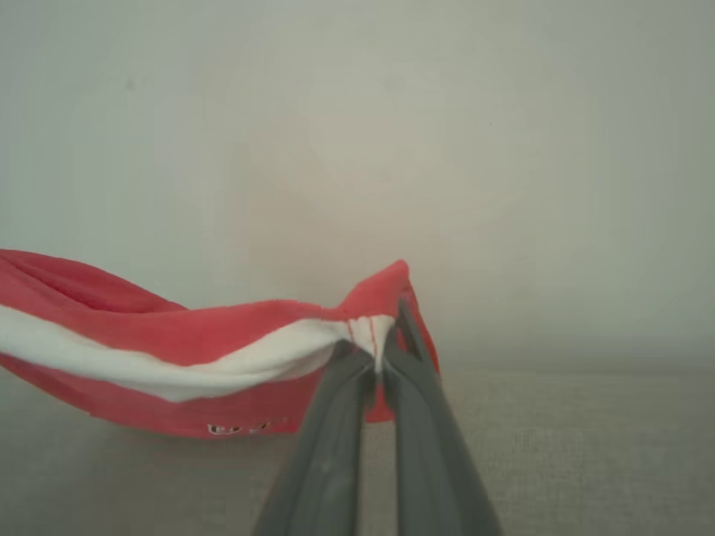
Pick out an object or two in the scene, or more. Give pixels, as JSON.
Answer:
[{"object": "garment", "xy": [139, 350]}]

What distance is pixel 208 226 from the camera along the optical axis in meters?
0.479

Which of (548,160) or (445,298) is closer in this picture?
(548,160)

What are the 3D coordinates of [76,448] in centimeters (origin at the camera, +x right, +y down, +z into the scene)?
(-22.9, 14.7, 30.1)

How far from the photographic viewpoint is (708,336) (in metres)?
0.311

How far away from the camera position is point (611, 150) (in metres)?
0.284

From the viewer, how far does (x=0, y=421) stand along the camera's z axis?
1.185 feet

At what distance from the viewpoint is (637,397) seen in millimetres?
233

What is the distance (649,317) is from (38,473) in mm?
549

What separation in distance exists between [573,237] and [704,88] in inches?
5.55

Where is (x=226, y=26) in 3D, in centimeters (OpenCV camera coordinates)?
(-11.8, -22.1, 35.8)

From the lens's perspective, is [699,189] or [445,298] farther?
[445,298]

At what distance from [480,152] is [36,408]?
0.493m

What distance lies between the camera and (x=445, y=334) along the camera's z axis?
0.424 metres

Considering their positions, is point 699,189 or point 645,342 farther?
point 645,342

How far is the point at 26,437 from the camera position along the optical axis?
1.077 ft

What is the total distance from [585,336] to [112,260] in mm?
652

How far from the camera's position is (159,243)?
525mm
